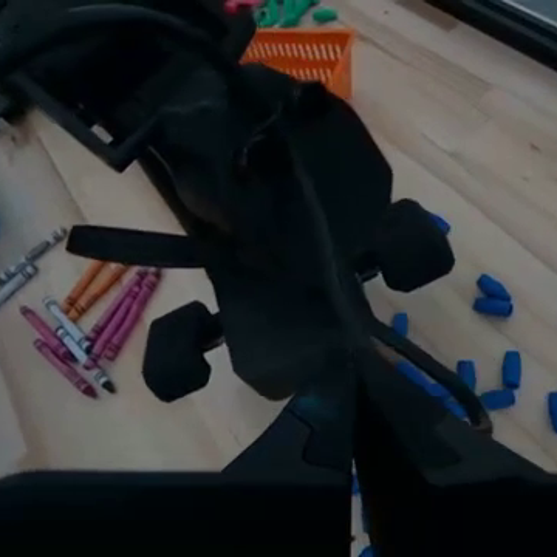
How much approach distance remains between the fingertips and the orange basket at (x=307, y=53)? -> The orange basket at (x=307, y=53) is 391 millimetres ahead.
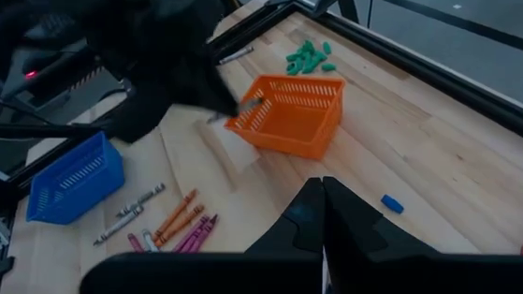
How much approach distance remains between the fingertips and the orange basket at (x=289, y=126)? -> The orange basket at (x=289, y=126) is 354 millimetres ahead.
